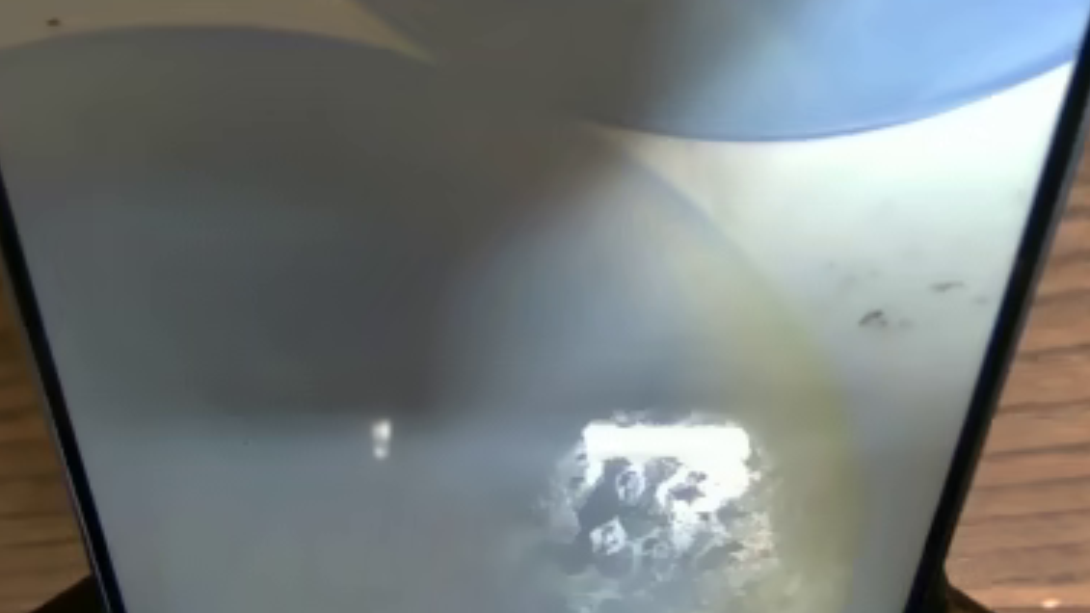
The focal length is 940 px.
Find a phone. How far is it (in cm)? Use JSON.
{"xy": [524, 93], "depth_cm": 6.2}
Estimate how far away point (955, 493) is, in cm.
7.8
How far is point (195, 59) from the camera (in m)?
0.061
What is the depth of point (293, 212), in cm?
6.6
